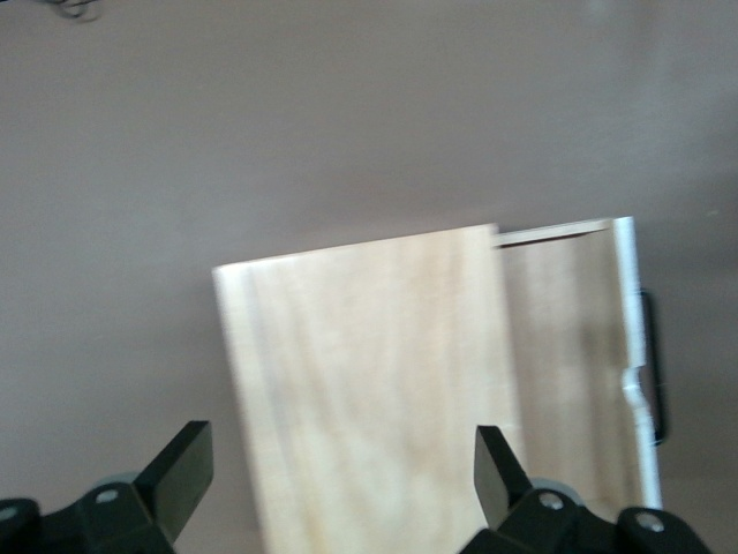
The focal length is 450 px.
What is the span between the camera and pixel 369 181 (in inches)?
24.01

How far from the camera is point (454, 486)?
425 mm

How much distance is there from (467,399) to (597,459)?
0.330 metres

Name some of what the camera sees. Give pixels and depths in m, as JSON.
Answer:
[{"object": "drawer", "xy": [566, 346], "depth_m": 0.602}]

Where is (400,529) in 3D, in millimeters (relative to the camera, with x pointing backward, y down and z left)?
(-436, 243, -28)

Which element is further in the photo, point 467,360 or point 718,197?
point 718,197

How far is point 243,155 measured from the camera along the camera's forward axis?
0.625 meters

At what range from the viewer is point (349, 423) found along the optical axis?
42.5cm

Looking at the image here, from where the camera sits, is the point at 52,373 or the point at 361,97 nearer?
the point at 361,97

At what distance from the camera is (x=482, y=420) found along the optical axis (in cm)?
41.4

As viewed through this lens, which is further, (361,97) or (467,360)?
(361,97)

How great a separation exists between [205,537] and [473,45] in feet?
2.682

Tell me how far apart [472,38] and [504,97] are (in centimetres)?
8.7

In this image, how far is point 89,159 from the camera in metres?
0.651

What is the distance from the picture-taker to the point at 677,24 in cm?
55.3

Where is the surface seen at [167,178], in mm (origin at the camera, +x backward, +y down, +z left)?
(-641, -149, 295)

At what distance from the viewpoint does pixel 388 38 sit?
59.1cm

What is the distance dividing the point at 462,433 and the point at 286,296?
20.9cm
